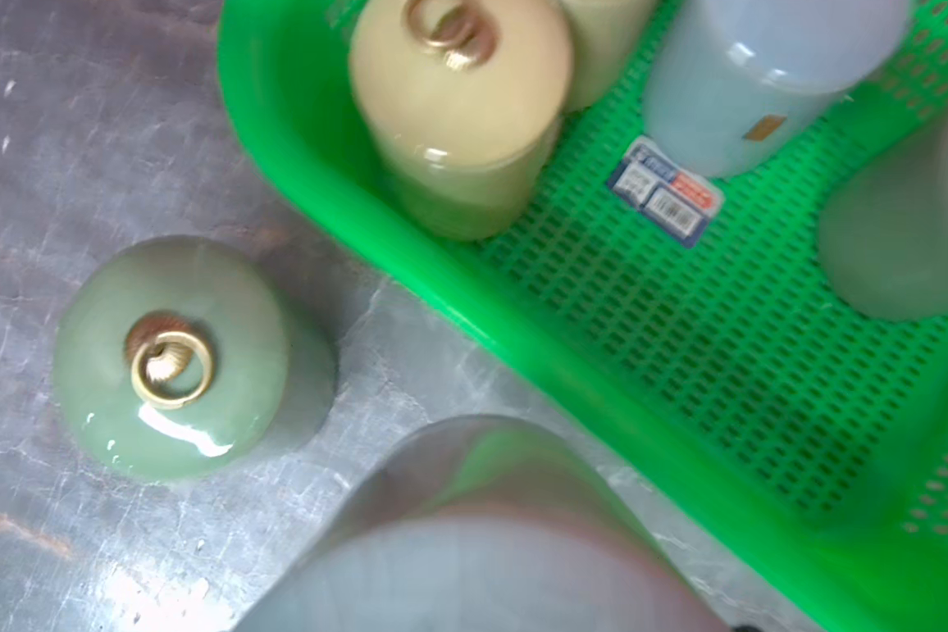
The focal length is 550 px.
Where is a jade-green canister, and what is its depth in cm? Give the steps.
Location: (193, 370)
Edge pixels: (158, 239), (219, 468)
Span in the image = √((219 - 158)² + (468 - 239)²) = 237 px
Physical span ≈ 7.7 cm
Depth = focal length × physical span / span in the image = 550 × 7.7 / 237 = 17.9 cm
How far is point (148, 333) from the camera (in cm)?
17.8
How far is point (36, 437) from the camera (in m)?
0.266
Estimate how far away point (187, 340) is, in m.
0.177
